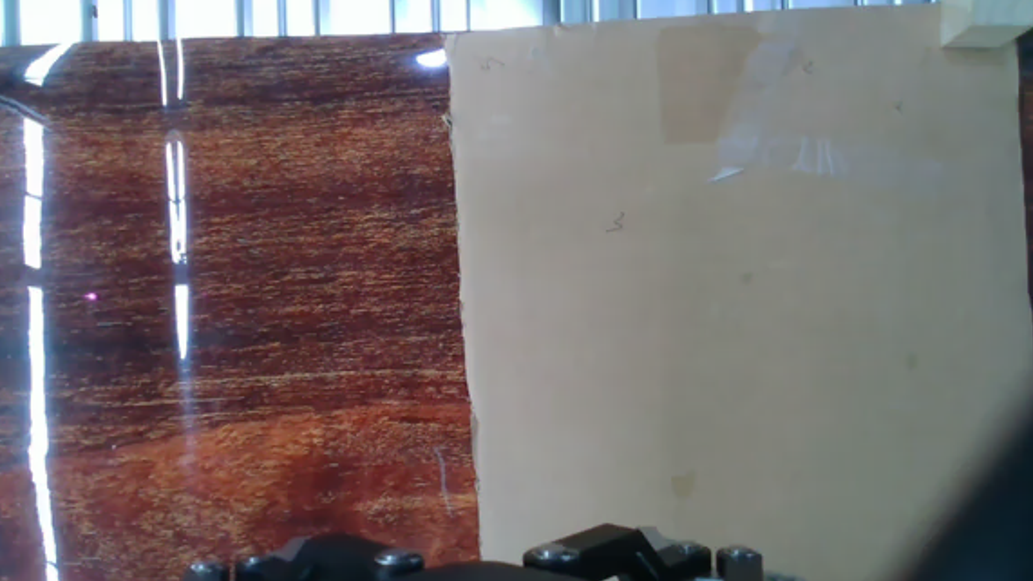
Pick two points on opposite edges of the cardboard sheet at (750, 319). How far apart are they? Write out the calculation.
Actual size ≈ 28.8 cm
Edge pixels: (466, 335), (1028, 305)
Size in the image = √((1028 − 466)² + (335 − 305)²) = 563 px
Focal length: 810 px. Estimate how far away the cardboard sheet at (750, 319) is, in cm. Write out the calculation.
Depth = focal length × actual size / size in the image = 810 × 28.8 / 563 = 41.4 cm
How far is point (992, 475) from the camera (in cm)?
41.8
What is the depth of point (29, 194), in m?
0.42
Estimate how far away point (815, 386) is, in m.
0.41
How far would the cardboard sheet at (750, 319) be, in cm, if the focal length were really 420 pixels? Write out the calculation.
Depth = focal length × actual size / size in the image = 420 × 28.8 / 563 = 21.5 cm
